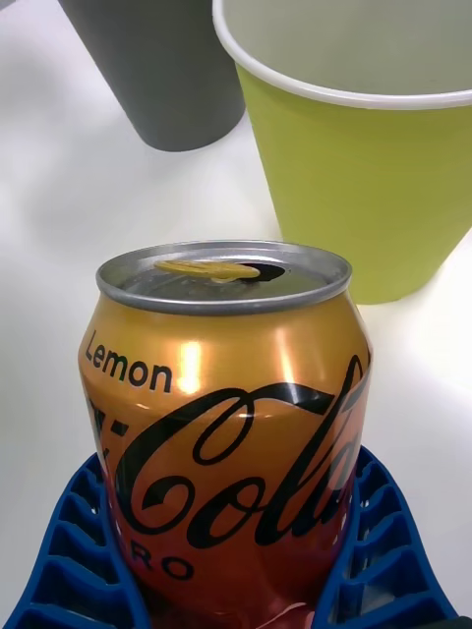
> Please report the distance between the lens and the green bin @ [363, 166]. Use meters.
The depth is 0.193 meters.
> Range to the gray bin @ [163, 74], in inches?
15.9 inches from the camera.
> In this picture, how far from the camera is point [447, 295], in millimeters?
Estimated at 356 millimeters.
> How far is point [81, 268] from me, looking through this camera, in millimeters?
Maybe 453 millimeters.
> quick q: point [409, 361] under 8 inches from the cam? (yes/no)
no
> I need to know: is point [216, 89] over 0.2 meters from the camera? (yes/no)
yes
